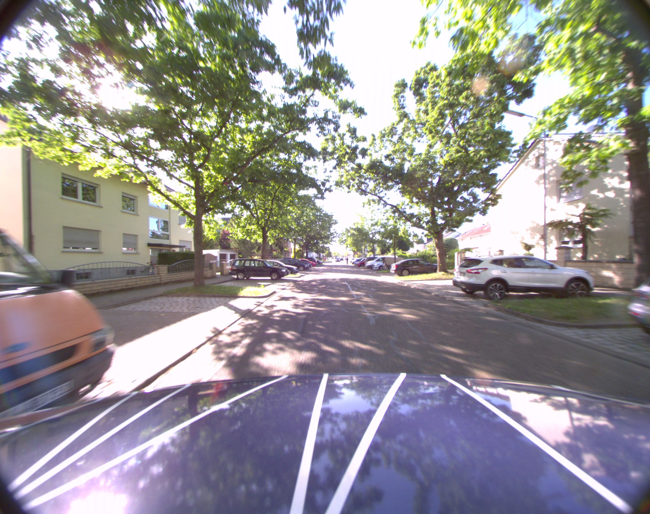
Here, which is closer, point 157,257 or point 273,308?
point 273,308

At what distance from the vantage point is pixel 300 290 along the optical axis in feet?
39.5

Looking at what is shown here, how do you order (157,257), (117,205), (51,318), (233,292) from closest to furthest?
(51,318)
(233,292)
(117,205)
(157,257)

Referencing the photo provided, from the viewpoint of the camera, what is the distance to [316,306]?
7940 millimetres

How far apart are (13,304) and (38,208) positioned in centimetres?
1427

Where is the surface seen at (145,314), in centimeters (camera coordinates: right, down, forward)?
(-551, 167, 695)

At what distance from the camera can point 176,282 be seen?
44.1ft

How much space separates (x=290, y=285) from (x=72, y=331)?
491 inches

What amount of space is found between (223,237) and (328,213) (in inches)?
850

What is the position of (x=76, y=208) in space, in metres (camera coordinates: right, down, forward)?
(-13.80, -2.83, 12.60)

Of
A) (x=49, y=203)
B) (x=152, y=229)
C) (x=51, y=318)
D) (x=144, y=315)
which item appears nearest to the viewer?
(x=51, y=318)

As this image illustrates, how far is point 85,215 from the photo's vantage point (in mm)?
13075

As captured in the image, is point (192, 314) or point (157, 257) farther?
point (157, 257)

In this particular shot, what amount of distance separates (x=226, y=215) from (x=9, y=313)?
33.8 ft

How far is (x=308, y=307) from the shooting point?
797 centimetres

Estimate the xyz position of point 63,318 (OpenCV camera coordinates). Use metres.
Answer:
(-2.65, 0.59, 2.30)

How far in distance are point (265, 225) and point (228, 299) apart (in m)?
9.93

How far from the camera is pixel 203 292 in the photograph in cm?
1000

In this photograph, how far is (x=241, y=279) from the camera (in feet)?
55.3

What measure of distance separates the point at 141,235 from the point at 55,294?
18004 mm

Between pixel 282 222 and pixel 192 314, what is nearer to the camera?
pixel 192 314

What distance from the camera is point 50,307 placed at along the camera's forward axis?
235 cm

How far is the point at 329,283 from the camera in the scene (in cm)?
1477
